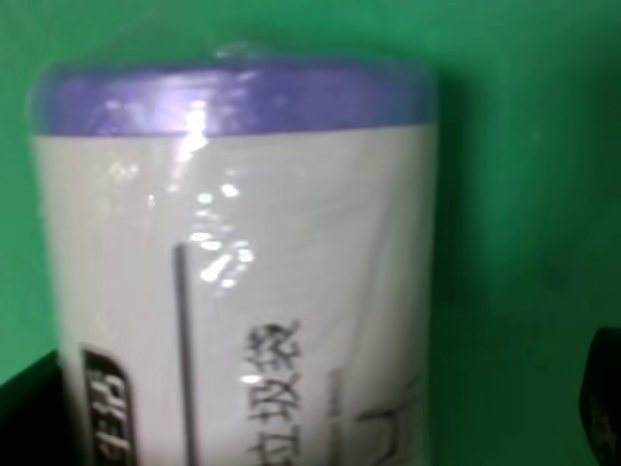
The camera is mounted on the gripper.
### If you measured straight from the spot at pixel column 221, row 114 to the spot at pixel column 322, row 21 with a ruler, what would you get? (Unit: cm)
That's roughly 6.6cm.

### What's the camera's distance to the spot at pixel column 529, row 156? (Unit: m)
Estimated at 0.139m.

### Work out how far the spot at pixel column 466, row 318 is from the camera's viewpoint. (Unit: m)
It's roughly 0.148m from the lens.

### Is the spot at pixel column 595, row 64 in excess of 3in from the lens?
Yes.

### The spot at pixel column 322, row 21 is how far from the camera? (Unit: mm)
The depth is 133mm.

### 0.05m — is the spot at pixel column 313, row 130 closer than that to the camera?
No.

